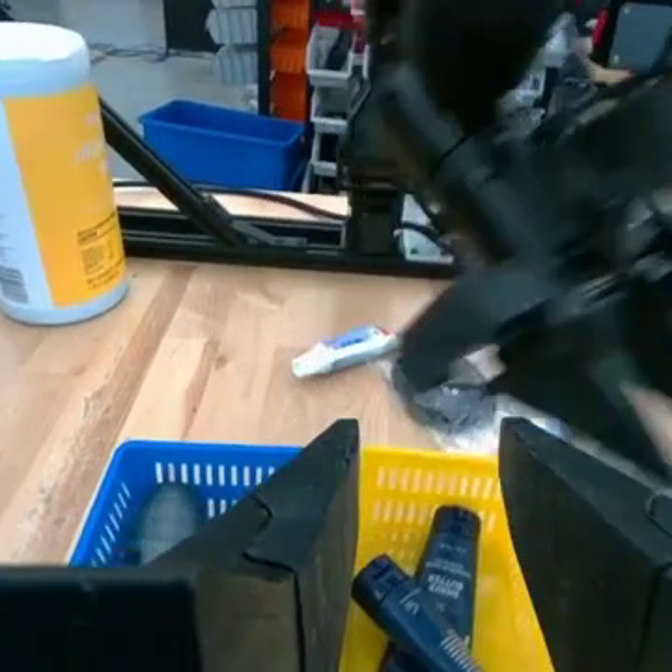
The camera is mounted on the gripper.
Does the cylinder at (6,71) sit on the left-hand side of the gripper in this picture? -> yes
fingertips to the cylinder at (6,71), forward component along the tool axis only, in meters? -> 0.328 meters
